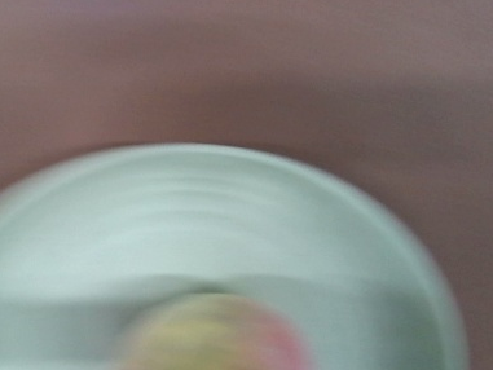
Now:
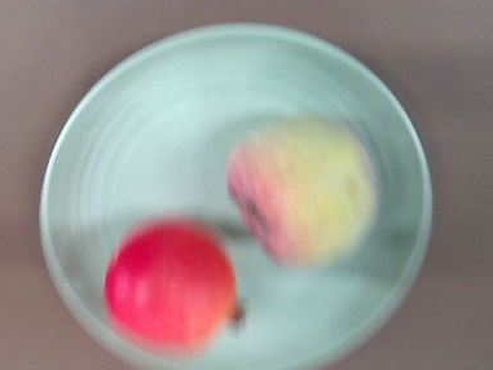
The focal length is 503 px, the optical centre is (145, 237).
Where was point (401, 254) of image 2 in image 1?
out of view
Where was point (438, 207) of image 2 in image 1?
out of view
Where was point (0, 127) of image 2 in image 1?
out of view
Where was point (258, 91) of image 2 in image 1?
[234, 224]
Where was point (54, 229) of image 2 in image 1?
out of view
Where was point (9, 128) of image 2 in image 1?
out of view
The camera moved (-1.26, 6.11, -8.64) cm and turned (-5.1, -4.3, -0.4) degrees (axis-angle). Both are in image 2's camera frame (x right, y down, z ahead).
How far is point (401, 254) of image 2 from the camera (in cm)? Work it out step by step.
In image 1: out of view, so can't triangulate
Depth by eye ≈ 30.4 cm
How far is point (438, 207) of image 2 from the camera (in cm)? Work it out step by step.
In image 1: out of view, so can't triangulate
Depth by eye ≈ 30.6 cm
